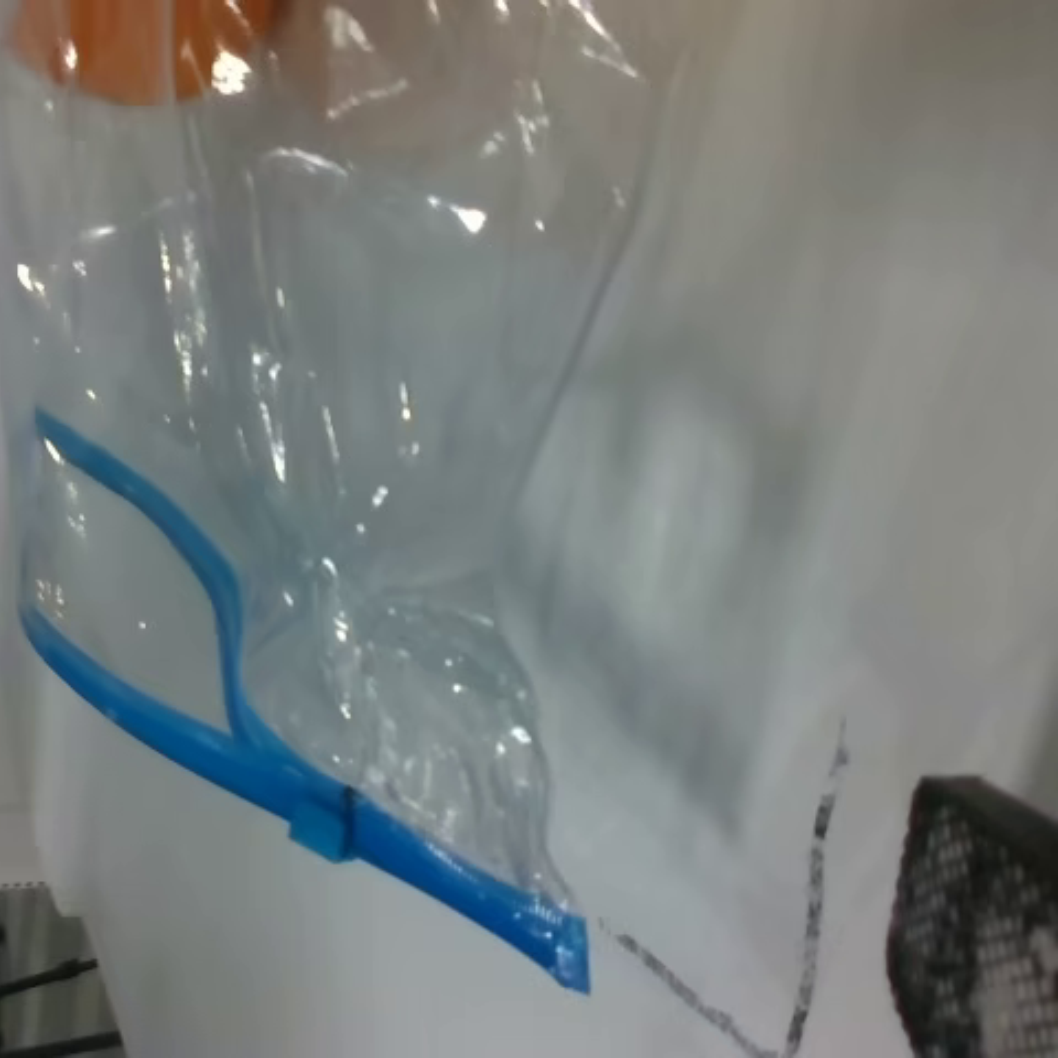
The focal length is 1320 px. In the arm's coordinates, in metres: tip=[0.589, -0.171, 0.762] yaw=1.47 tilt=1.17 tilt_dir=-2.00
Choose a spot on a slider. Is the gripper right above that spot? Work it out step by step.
Slider: at (320, 825)
Spot straight below the gripper: (896, 797)
Gap right in the image ≈ -0.070 m
Gap up in the image ≈ -0.017 m
Image right, in the arm's axes = (cos(yaw), sin(yaw)) = (cos(1.47), sin(1.47)) = (0.101, 0.995)
Image up, in the arm's axes = (-sin(yaw), cos(yaw)) = (-0.995, 0.101)
Move = gap right · image right + gap up · image up = -0.070 · (0.101, 0.995) + (-0.017) · (-0.995, 0.101) = (0.010, -0.071) m
Target = tip + move = (0.589, -0.171) + (0.010, -0.071) = (0.599, -0.242) m
Distance to move = √(0.010² + (-0.071)²) = 0.072 m
Lined up (within 0.02 m)? 0.072 ≥ 0.02, so no
